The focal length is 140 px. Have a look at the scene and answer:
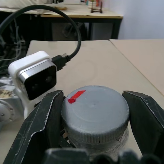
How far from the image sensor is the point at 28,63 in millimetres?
152

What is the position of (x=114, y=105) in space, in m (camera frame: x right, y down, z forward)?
(0.022, 0.016, 0.089)

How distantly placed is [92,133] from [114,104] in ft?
0.089

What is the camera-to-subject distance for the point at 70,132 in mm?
80

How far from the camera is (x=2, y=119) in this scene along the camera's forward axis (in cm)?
23.4

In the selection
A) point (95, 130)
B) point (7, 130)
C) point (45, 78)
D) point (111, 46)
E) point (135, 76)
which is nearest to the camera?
point (95, 130)

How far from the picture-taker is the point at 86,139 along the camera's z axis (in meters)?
0.075

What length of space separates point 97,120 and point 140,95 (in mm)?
32

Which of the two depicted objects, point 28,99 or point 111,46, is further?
point 111,46

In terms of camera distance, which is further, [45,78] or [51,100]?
[45,78]

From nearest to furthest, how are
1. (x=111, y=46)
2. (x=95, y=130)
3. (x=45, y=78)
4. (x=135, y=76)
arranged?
(x=95, y=130) < (x=45, y=78) < (x=135, y=76) < (x=111, y=46)

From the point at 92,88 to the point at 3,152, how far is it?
22.3 cm

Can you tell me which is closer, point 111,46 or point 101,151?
point 101,151

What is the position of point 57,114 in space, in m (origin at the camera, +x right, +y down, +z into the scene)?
(-0.014, 0.019, 0.080)

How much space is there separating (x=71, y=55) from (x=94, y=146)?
0.152m

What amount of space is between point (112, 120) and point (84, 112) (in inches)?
0.68

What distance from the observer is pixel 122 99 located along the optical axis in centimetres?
9.3

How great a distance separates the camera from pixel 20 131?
2.39 inches

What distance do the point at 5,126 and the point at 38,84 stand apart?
17.0cm

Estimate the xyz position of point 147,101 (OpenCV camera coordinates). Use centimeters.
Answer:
(3.6, 1.1, 7.4)

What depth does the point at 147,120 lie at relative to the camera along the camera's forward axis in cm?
6.7

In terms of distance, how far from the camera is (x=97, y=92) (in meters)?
0.100

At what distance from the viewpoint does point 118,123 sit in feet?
0.255
